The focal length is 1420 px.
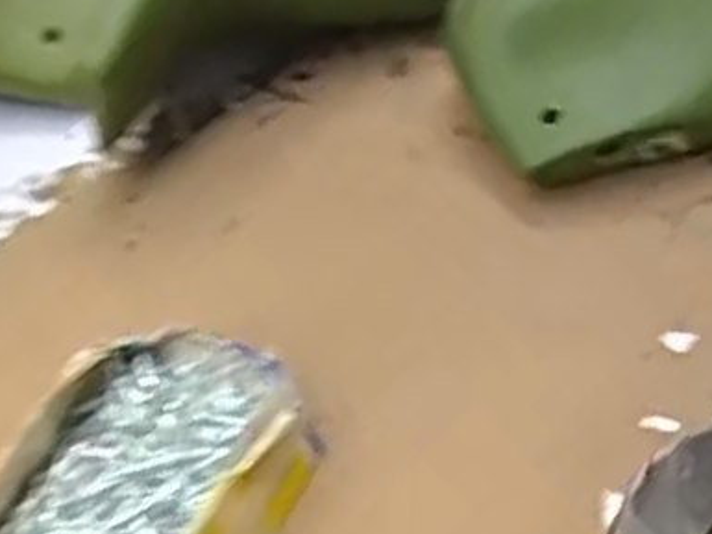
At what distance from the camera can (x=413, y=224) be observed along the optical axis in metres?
0.514

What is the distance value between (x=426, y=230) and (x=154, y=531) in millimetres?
147

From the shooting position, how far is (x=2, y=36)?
0.576 metres

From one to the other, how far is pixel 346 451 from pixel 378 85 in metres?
0.171

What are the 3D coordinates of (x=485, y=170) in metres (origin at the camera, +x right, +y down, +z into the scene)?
(0.048, -0.035, 0.518)

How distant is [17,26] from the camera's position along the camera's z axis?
57.5 cm

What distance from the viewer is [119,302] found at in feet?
1.681

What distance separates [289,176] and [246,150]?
2.4cm

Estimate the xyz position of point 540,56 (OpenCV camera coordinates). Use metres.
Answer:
(0.065, -0.074, 0.496)

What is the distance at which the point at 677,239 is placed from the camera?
1.586 ft

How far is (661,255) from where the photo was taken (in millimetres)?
478

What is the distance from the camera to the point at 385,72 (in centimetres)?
56.7

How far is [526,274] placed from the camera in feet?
1.583

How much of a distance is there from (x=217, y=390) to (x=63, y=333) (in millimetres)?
77

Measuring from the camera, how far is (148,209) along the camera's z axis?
54.2 centimetres

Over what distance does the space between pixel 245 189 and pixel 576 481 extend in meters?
0.181

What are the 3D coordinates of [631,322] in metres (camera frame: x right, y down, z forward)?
(0.091, 0.018, 0.464)

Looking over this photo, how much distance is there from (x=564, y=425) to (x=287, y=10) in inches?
8.48
